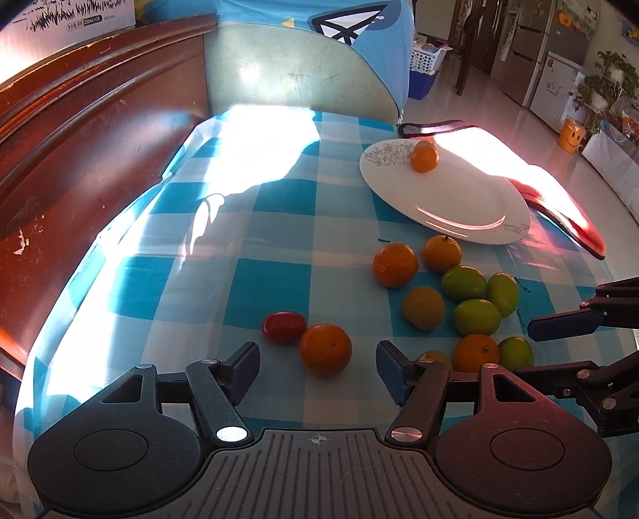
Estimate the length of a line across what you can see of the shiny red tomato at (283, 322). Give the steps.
Real size: about 2.0 cm
Endpoints: (283, 311), (283, 343)
Apparent size = 343 - 311 = 32 px
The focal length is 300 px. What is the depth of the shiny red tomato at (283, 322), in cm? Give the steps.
Depth = focal length * real size / apparent size = 300 * 2.0 / 32 = 18.8 cm
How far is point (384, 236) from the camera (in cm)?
24.7
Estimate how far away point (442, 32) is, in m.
2.934
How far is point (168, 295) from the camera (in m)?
0.198
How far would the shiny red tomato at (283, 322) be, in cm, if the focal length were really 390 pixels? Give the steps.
Depth = focal length * real size / apparent size = 390 * 2.0 / 32 = 24.4 cm
